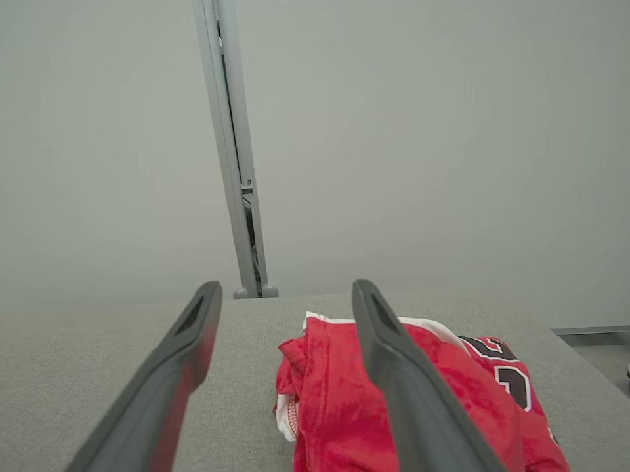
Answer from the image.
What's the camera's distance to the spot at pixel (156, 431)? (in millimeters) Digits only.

56

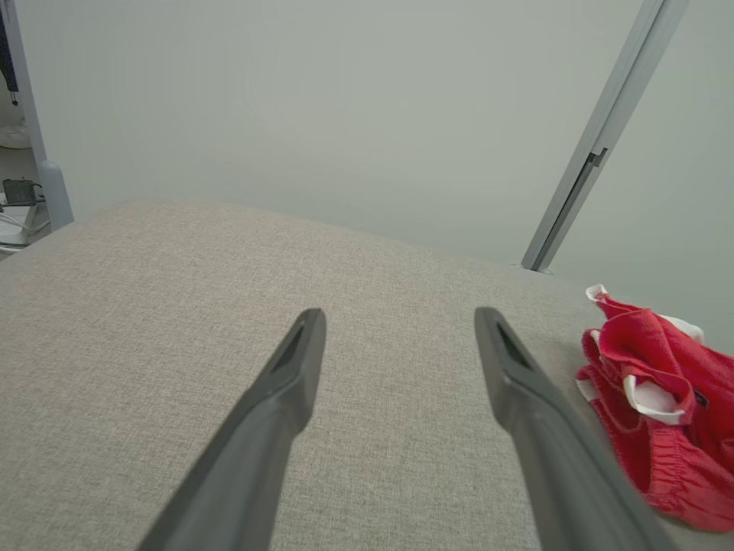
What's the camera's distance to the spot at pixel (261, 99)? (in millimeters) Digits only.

671

